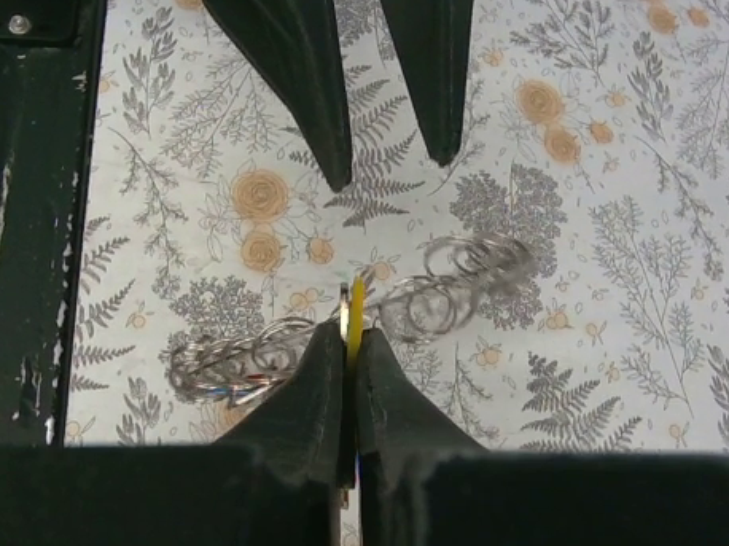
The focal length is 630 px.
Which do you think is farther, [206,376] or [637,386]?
[637,386]

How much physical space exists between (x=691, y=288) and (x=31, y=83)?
0.501 meters

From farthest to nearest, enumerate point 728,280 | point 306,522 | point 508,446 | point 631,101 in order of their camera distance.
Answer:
1. point 631,101
2. point 728,280
3. point 508,446
4. point 306,522

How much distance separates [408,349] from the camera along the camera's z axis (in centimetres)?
41.6

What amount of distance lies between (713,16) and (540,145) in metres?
0.239

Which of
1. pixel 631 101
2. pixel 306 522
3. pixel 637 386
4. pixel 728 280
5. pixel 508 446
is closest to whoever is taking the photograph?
pixel 306 522

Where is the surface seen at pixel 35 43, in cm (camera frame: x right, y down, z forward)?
(-23.2, -16.2, 43.0)

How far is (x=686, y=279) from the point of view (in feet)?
1.549

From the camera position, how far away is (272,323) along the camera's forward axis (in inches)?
15.94

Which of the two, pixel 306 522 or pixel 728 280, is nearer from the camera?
pixel 306 522

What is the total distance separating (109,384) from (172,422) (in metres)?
0.045

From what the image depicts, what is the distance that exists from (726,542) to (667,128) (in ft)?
1.808

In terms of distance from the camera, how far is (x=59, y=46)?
435 mm

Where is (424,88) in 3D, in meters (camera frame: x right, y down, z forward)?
(0.017, -0.053, 0.178)

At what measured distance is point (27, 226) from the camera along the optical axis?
39.4cm

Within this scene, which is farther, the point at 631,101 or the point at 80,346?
the point at 631,101

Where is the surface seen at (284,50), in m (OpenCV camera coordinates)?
(-0.023, -0.062, 0.173)

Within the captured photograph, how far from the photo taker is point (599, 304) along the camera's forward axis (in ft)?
1.482

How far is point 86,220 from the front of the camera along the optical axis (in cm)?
40.4

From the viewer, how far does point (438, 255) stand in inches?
17.36

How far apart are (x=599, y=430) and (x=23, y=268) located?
391 mm

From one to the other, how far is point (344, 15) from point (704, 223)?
32.8 cm

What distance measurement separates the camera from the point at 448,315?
1.405 feet
